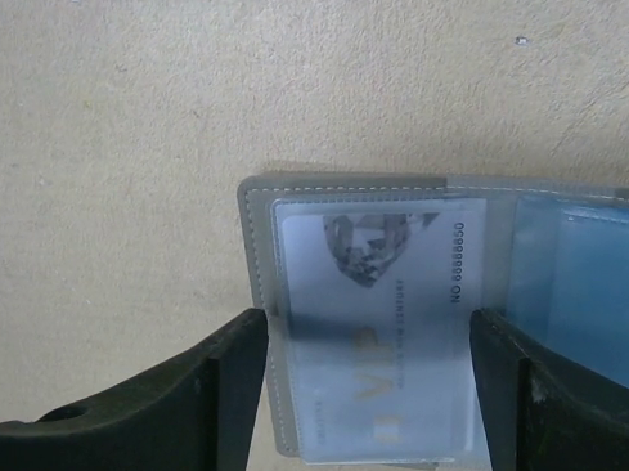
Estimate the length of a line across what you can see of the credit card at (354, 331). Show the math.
Actual span: about 5.4 cm
Edges: (288, 332), (467, 330)
Span in the image = sqrt((467 - 288)^2 + (332 - 330)^2) = 179 px
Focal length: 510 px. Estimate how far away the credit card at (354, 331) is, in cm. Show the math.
Distance from the camera = focal length * actual span / span in the image = 510 * 5.4 / 179 = 15.4 cm
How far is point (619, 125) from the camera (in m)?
0.123
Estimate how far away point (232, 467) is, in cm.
11.4
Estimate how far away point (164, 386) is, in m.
0.088
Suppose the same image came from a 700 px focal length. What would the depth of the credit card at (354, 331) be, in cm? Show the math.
Distance from the camera = focal length * actual span / span in the image = 700 * 5.4 / 179 = 21.1 cm
